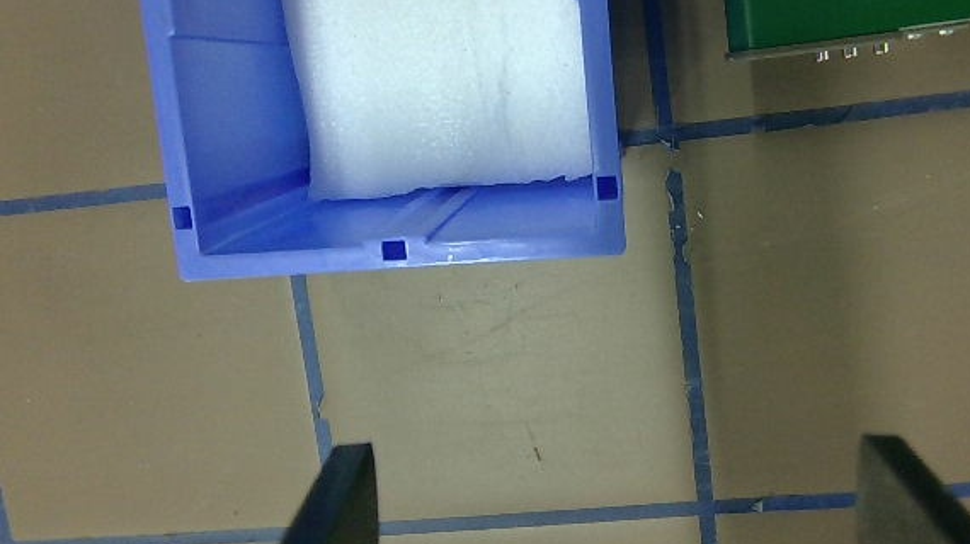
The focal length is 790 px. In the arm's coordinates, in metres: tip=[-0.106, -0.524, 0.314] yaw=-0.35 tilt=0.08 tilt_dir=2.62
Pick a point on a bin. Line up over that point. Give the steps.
Bin: pixel (188, 21)
Going straight down, the gripper lands at: (616, 218)
Offset right in the image ~ -0.193 m
Offset up in the image ~ 0.111 m
Image right, in the arm's axes = (cos(yaw), sin(yaw)) = (cos(-0.35), sin(-0.35)) = (0.939, -0.343)
Image up, in the arm's axes = (-sin(yaw), cos(yaw)) = (0.343, 0.939)
Move = offset right * image right + offset up * image up = -0.193 * (0.939, -0.343) + 0.111 * (0.343, 0.939) = (-0.143, 0.170) m
Target = tip + move = (-0.106, -0.524) + (-0.143, 0.170) = (-0.249, -0.354) m
Length of the move = sqrt((-0.143)**2 + 0.170**2) = 0.222 m
Lined up already (within 0.02 m)? 0.222 >= 0.02, so no
